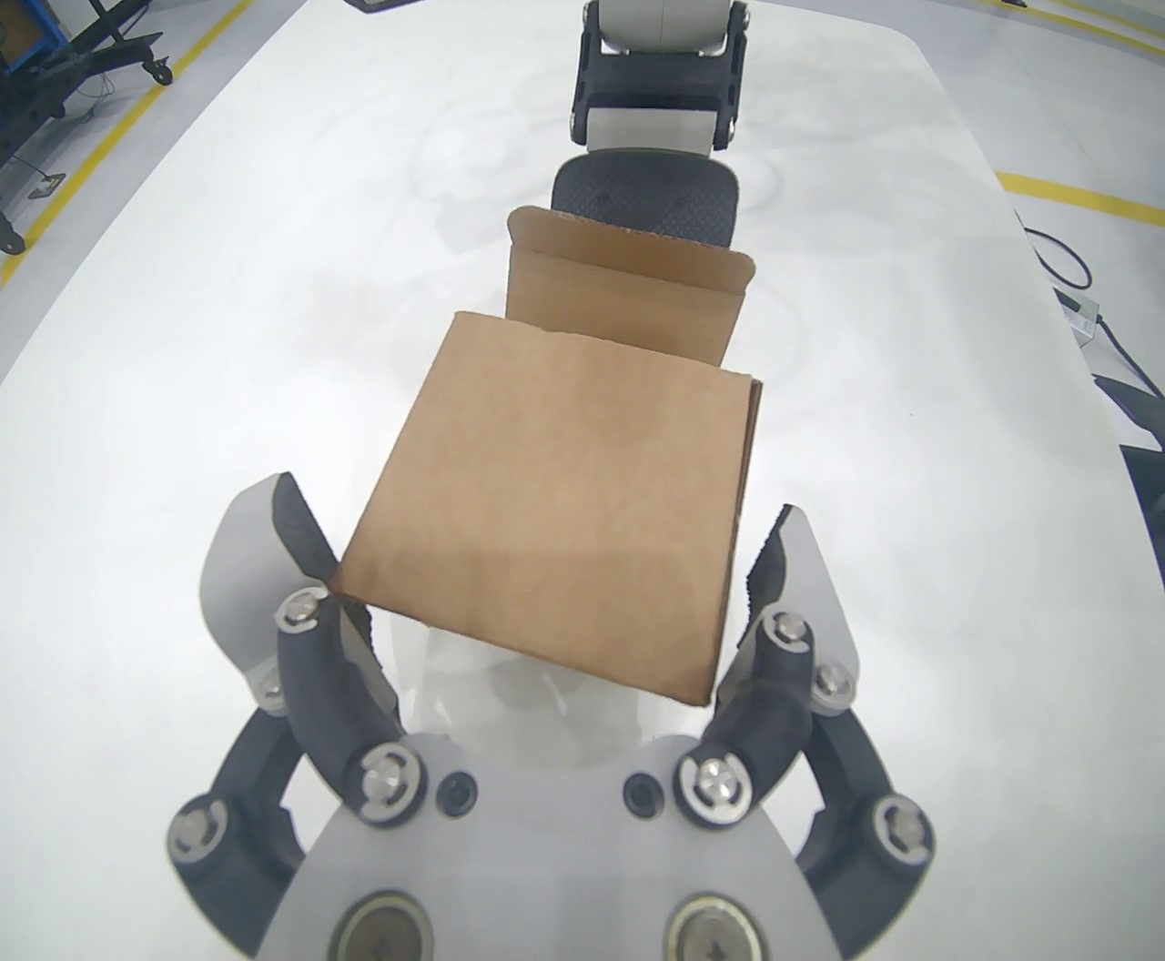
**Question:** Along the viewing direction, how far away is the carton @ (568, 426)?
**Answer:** Roughly 108 mm

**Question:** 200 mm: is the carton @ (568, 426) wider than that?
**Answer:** No

